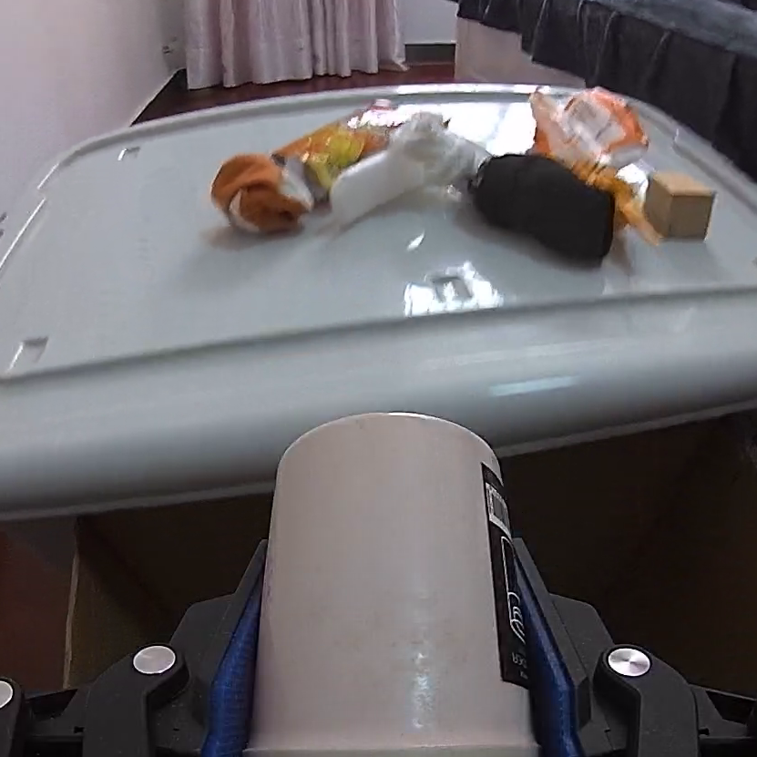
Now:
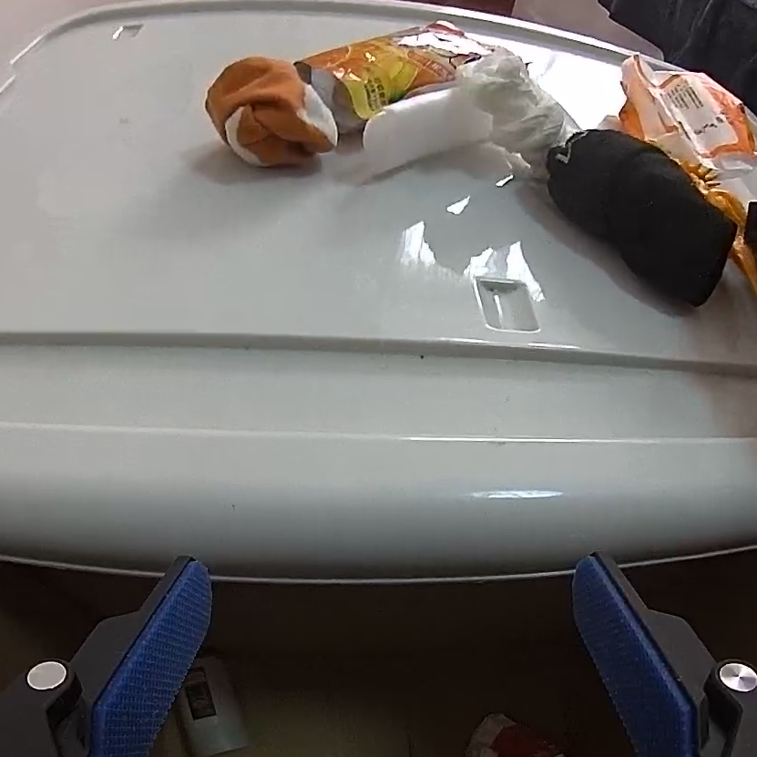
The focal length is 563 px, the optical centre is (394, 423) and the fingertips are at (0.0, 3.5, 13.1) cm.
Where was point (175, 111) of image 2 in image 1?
[184, 205]
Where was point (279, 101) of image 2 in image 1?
[265, 183]
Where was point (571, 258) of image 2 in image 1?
[500, 251]
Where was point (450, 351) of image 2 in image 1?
[415, 321]
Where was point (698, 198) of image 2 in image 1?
[579, 184]
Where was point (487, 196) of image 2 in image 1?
[433, 224]
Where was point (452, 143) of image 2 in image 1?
[398, 191]
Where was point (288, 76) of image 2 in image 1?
[268, 164]
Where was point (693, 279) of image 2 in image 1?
[590, 241]
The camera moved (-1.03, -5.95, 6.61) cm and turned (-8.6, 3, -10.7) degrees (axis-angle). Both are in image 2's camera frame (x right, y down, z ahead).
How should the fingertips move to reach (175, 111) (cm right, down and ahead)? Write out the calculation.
Match in image 1: (184, 205)
Lens distortion: too large to triangulate
Estimated depth ~ 24.9 cm
Right of the camera ~ -11.7 cm
Down from the camera ~ -16.6 cm
Offset = (right, down, depth) - fingertips = (-11.7, -16.6, 24.9) - (0.0, 3.5, 13.1) = (-11.7, -20.1, 11.8) cm
Between the fingers? no
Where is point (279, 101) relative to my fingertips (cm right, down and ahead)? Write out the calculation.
Match in image 1: (265, 183)
Lens distortion: too large to triangulate
Estimated depth ~ 19.9 cm
Right of the camera ~ -4.7 cm
Down from the camera ~ -13.1 cm
Offset = (right, down, depth) - fingertips = (-4.7, -13.1, 19.9) - (0.0, 3.5, 13.1) = (-4.7, -16.6, 6.8) cm
Between the fingers? no
